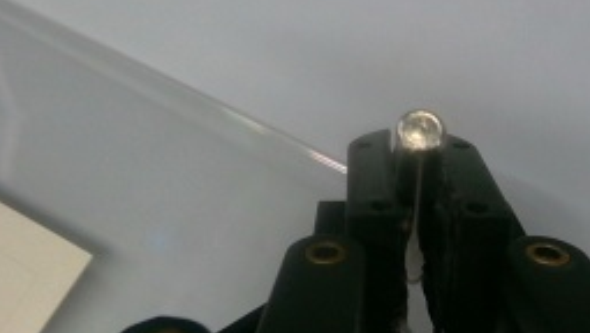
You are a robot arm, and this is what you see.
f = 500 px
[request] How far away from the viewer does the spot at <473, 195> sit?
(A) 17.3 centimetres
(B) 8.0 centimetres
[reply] (B)
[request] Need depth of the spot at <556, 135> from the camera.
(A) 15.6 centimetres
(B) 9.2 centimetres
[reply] (A)
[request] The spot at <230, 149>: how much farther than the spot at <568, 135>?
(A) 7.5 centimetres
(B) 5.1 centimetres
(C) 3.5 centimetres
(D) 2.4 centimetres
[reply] (D)
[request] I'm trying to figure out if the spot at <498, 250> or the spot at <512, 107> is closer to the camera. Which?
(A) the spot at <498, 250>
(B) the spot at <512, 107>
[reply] (A)
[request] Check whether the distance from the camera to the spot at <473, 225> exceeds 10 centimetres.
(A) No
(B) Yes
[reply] (A)
